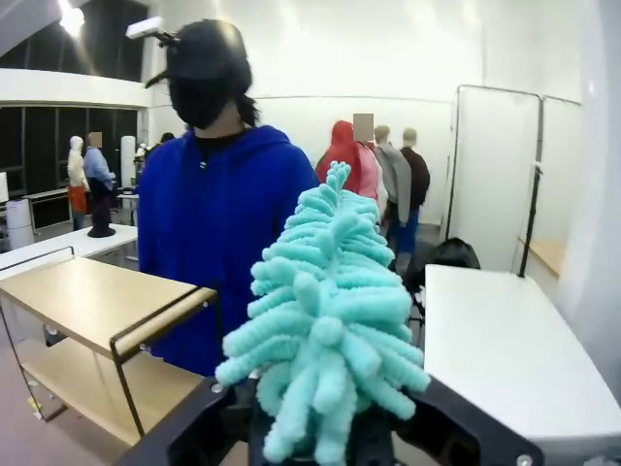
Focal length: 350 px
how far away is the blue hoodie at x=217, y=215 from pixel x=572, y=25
Roughly 5.63 m.

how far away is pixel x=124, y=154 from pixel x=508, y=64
Roughly 6.78 m.

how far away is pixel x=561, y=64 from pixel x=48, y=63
Roughly 8.32 m.

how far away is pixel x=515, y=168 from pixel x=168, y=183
Roughly 3.23 m.

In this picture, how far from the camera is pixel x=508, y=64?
Roughly 4.46 m.

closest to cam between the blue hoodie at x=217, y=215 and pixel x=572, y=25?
The blue hoodie at x=217, y=215.

